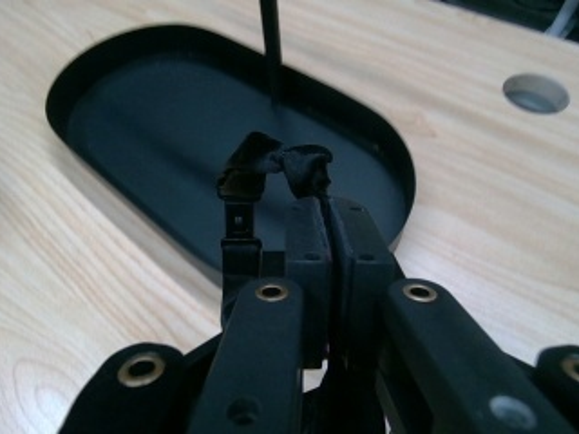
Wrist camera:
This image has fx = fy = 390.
Tell me: pixel (132,62) or pixel (295,160), which is nearer the camera? Answer: pixel (295,160)
If I drew a straight line from the rack post at pixel (270,46) to pixel (295,160), how long would it be (mm)? Answer: 181 mm
Measure the straight-line distance from pixel (31,393) to pixel (353,219). [mm] Answer: 209 mm
